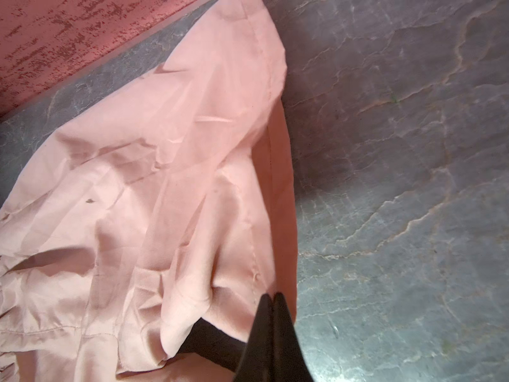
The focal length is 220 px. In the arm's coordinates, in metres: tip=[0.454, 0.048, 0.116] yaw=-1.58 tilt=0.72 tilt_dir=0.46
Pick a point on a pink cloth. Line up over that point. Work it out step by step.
Pink cloth: pixel (139, 235)
Spot straight below the gripper: (309, 265)
Gap right in the image ≈ -0.188 m
Gap up in the image ≈ 0.022 m
Image right, in the arm's axes = (cos(yaw), sin(yaw)) = (cos(-1.58), sin(-1.58)) = (-0.009, -1.000)
Image up, in the arm's axes = (-sin(yaw), cos(yaw)) = (1.000, -0.009)
Move = gap right × image right + gap up × image up = -0.188 × (-0.009, -1.000) + 0.022 × (1.000, -0.009) = (0.024, 0.188) m
New position = tip + move = (0.454, 0.048) + (0.024, 0.188) = (0.478, 0.236) m
Length of the move = √(0.024² + 0.188²) = 0.190 m
Already lined up (within 0.02 m)? 0.190 ≥ 0.02, so no
